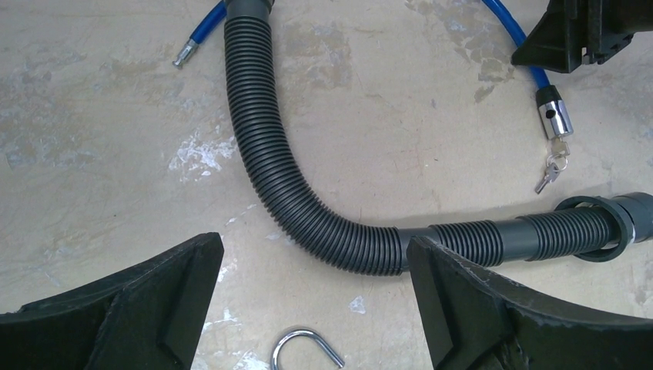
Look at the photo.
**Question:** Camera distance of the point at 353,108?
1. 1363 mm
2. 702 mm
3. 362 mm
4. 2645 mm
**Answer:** 3

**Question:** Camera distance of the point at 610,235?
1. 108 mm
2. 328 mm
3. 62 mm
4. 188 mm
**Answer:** 2

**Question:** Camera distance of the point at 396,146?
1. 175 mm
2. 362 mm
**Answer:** 2

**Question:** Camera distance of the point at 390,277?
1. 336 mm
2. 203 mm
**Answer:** 1

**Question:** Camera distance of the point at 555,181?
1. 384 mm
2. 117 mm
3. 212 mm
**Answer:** 1

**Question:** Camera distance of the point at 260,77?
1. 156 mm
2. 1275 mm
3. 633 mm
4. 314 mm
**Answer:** 4

